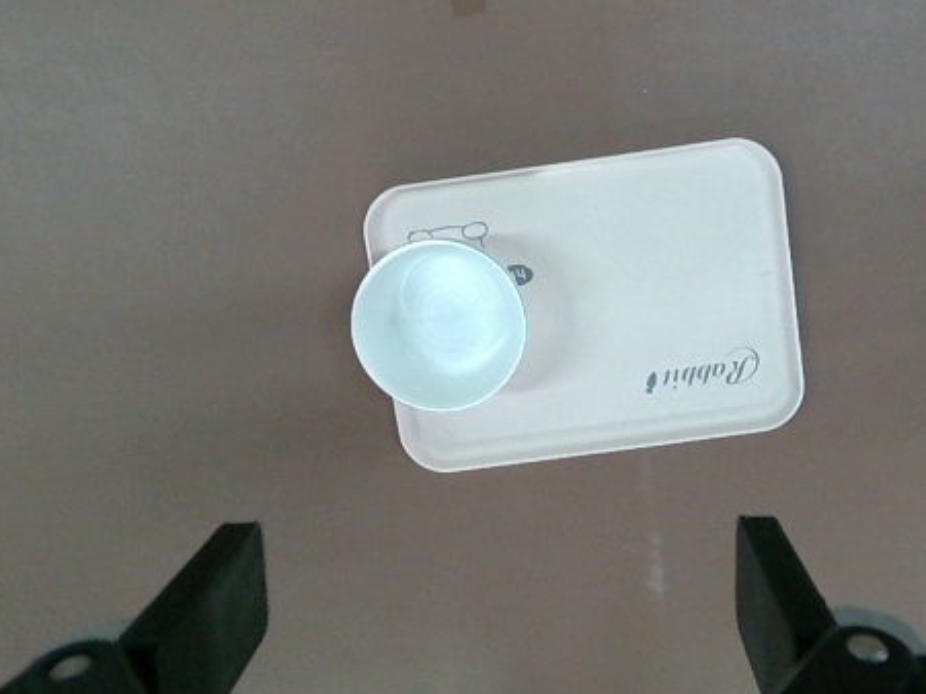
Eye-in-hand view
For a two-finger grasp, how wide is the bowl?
Around 0.119 m, I'd say.
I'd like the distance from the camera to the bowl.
0.582 m, roughly.
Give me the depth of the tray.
0.588 m, roughly.
